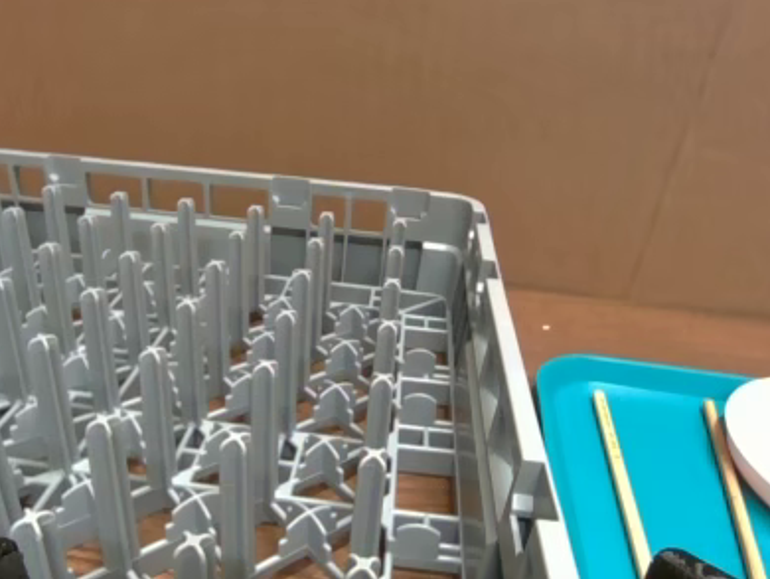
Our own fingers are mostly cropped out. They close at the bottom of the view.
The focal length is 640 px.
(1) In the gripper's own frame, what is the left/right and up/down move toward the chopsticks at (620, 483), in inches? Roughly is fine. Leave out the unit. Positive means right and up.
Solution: 6, -6
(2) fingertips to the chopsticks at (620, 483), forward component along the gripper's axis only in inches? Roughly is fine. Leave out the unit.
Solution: 9
